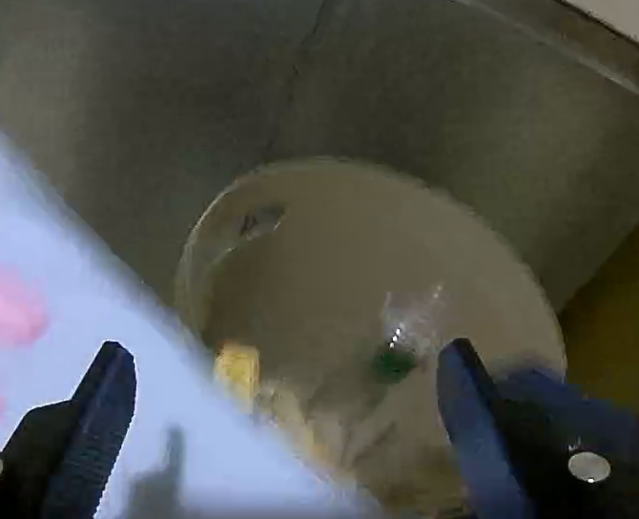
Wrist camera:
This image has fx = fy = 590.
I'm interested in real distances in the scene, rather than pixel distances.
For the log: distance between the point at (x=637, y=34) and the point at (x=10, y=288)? roughly 46.0 cm
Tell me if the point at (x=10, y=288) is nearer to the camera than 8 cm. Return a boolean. false
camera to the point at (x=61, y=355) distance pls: roughly 18.9 cm
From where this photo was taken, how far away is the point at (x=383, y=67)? roughly 47.7 cm
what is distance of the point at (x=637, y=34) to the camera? roughly 39.4 cm
